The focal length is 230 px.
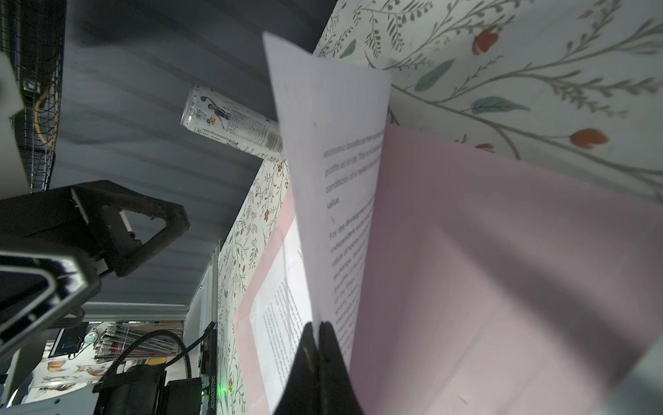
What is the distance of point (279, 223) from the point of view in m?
0.33

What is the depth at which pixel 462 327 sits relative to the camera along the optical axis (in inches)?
4.76

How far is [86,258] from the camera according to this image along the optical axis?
9.2cm

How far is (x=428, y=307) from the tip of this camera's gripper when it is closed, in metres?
0.08

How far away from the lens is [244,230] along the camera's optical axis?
1.480 feet

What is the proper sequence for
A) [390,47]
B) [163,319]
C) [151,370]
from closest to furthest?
[390,47]
[151,370]
[163,319]

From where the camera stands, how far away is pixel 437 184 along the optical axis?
0.495 feet

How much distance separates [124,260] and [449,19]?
0.28 metres

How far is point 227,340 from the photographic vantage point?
1.284ft

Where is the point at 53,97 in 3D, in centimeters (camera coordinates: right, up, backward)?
(-28.5, 10.5, -24.8)

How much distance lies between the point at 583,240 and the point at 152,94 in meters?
0.51

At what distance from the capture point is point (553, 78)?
4.53 inches

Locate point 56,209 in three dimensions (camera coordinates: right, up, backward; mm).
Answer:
(-160, -4, -142)

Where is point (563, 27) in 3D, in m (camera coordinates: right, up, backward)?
(0.122, 0.082, -0.116)

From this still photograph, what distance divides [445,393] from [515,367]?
3.7 cm

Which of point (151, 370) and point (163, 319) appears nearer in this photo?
point (151, 370)

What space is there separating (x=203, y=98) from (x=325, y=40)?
0.644 feet

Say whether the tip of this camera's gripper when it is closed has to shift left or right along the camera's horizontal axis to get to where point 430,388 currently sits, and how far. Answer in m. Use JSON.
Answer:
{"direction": "right", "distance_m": 0.061}

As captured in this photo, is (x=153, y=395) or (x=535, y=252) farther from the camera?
(x=153, y=395)

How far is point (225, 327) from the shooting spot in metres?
0.41

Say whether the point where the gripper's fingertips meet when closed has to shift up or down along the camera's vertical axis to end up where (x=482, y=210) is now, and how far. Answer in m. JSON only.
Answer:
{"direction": "up", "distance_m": 0.046}

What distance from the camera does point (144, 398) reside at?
32.8cm

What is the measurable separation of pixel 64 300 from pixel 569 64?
241 millimetres

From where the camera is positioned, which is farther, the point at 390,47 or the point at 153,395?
the point at 153,395

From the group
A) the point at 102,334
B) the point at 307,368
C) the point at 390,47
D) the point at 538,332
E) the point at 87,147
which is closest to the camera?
the point at 307,368

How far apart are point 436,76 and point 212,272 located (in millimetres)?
606

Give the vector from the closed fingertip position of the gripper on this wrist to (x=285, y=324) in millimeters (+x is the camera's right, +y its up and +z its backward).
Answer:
(-37, -74, -159)
